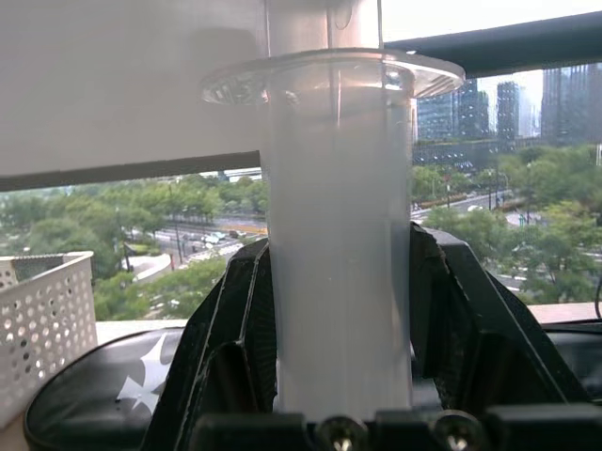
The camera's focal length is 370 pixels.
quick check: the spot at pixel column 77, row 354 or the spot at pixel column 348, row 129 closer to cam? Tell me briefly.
Should be the spot at pixel column 348, row 129.
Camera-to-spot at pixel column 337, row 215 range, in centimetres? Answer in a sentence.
That's 8.2 centimetres.
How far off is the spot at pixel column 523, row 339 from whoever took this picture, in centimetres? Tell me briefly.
Roughly 6.1 centimetres.
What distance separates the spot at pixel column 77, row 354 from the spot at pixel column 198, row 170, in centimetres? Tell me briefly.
~30.4 centimetres
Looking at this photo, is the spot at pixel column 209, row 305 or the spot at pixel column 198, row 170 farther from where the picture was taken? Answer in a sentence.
That would be the spot at pixel column 198, row 170.
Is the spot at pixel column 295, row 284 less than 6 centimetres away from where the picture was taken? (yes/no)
No
